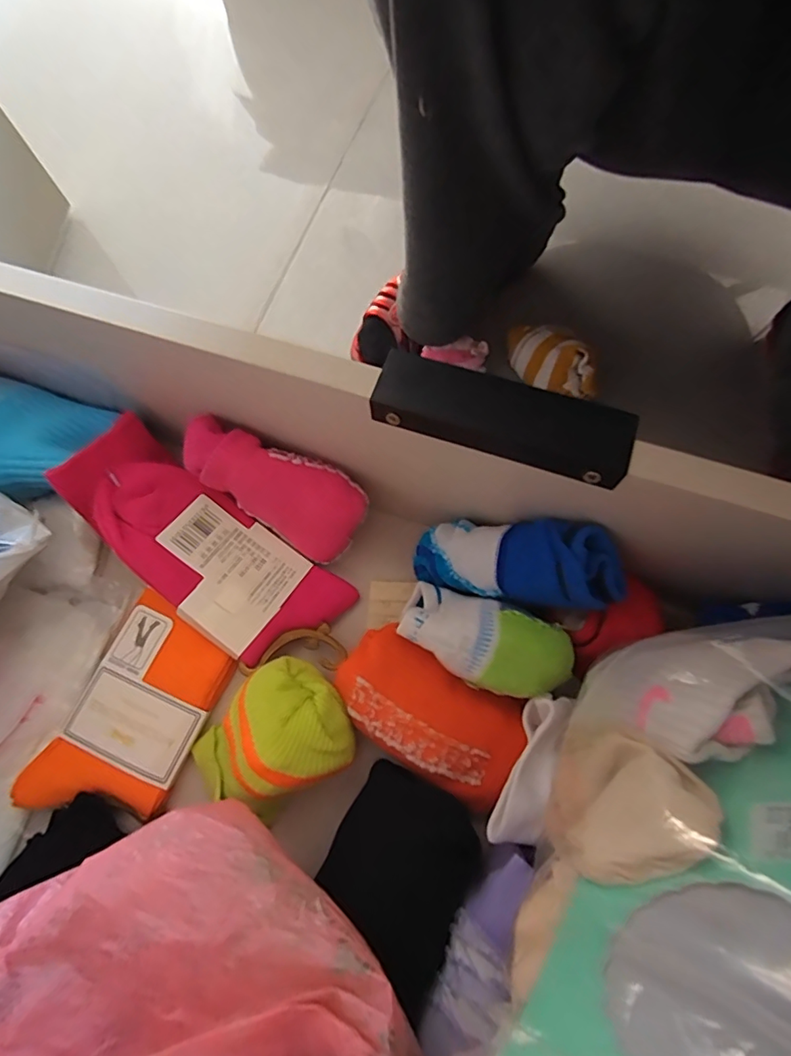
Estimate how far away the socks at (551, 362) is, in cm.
51.4
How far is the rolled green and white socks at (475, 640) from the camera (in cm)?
30.9
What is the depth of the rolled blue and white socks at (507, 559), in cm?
31.0
